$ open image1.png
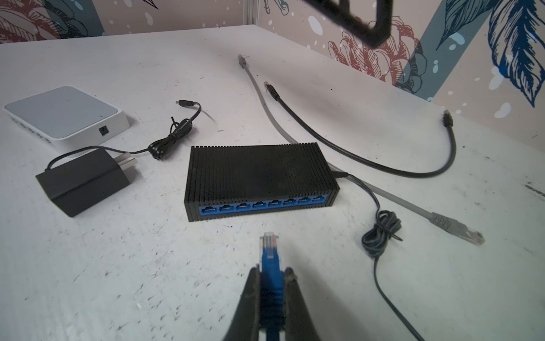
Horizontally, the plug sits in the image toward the left.
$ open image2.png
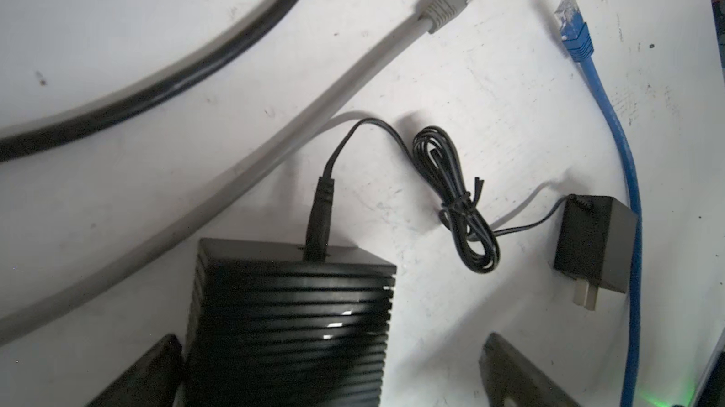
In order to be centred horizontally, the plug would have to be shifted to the left.
